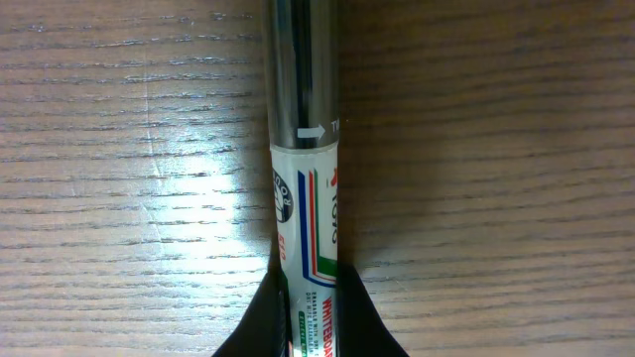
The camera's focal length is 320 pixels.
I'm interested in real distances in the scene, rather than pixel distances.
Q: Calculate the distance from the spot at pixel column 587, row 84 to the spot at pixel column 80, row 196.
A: 13.1 centimetres
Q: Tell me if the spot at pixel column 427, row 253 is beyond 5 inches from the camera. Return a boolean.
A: false
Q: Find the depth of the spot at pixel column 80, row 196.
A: 8.8 centimetres
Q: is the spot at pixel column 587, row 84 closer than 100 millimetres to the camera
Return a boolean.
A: true
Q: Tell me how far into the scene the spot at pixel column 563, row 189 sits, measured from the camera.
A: 8.4 centimetres
